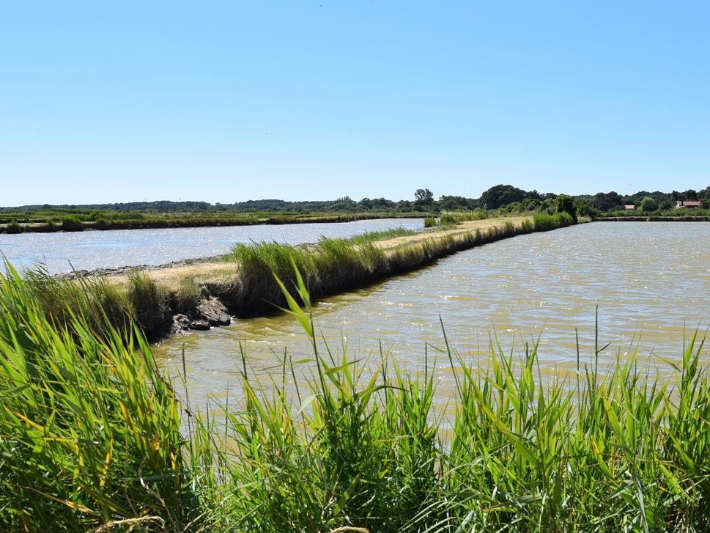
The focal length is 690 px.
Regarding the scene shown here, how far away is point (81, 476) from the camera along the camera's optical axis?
209 centimetres

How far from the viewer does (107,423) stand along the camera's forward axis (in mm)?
2099

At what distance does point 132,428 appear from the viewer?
2121 millimetres

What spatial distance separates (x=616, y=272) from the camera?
73.4ft

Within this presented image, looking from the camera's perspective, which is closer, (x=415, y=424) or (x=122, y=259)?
(x=415, y=424)

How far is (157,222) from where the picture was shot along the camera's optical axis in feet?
222

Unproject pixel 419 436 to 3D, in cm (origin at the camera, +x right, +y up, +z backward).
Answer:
(24, -63, -255)

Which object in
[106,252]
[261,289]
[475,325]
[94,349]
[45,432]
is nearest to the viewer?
[45,432]

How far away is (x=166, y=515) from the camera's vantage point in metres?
2.15

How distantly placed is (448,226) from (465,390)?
4201cm

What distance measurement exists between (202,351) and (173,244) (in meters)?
28.0

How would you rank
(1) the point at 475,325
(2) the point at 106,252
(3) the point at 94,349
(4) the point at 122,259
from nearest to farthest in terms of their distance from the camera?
1. (3) the point at 94,349
2. (1) the point at 475,325
3. (4) the point at 122,259
4. (2) the point at 106,252

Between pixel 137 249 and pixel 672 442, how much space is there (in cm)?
3227

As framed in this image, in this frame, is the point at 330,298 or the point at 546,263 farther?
the point at 546,263

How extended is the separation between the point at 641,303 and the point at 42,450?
14.6 metres

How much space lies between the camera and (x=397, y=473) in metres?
2.52

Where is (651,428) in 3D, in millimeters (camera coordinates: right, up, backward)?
(1042, -569, -2426)

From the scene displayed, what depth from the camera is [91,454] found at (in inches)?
81.5

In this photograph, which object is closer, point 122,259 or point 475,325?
point 475,325

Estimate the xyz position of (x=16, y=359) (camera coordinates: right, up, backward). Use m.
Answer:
(-1.14, -0.31, -2.32)

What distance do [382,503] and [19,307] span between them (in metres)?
1.56

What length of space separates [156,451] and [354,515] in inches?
27.3

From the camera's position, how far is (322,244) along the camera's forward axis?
1887cm
